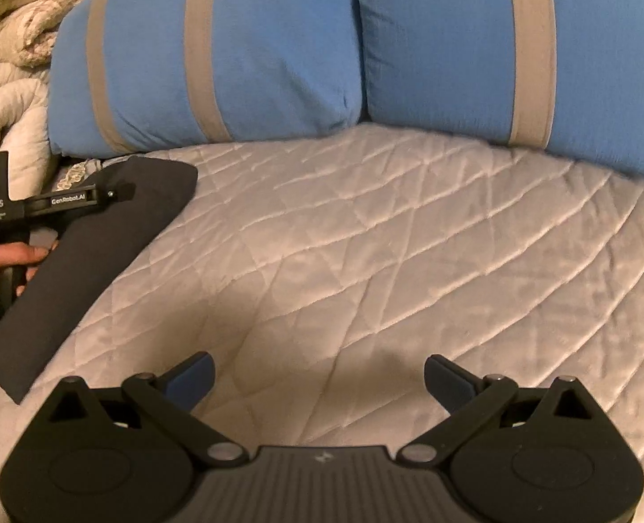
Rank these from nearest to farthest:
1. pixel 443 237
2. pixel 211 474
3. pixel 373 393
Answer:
pixel 211 474, pixel 373 393, pixel 443 237

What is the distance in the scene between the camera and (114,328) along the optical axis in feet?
0.77

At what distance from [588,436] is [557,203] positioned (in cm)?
27.4

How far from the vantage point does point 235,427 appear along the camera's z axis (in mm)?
172

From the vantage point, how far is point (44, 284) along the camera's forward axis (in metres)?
0.23

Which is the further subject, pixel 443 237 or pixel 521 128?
pixel 521 128

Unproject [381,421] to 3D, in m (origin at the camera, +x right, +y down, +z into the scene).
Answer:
(0.032, 0.086, 0.164)

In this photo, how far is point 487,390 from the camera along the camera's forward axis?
0.266 ft

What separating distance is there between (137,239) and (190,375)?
0.24m

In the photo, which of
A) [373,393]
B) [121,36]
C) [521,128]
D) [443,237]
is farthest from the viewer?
[121,36]

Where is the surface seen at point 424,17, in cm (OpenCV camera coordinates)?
(10.4, -25.0, 26.1)

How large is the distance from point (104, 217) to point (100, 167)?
0.28 metres

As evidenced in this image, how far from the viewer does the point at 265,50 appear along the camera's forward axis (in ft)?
1.05

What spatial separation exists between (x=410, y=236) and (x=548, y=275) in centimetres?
11.4

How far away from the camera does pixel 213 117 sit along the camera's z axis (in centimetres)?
39.5

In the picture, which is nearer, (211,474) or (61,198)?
(211,474)

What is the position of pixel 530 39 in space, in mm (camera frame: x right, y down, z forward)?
(202, -221, 225)

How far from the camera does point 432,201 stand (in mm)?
279

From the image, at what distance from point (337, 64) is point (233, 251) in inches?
9.12

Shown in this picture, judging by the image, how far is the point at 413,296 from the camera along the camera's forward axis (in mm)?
219

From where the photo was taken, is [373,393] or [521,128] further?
[521,128]

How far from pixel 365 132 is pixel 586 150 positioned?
0.847ft

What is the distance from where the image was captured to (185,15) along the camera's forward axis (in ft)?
1.03
